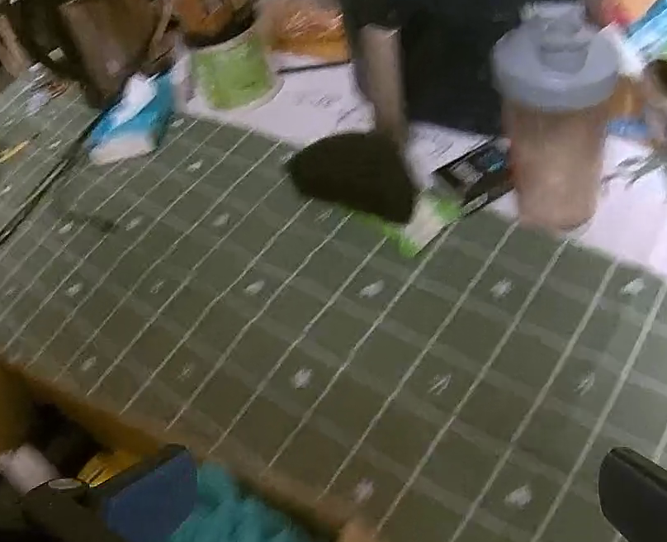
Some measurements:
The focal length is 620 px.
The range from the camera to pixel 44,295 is 23.8 in.
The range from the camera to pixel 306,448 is 16.8 in.
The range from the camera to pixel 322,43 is 30.0 in.
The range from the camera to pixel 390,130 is 21.4 in.
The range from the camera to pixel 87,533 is 3.0 in.
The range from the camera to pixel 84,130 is 31.3 in.
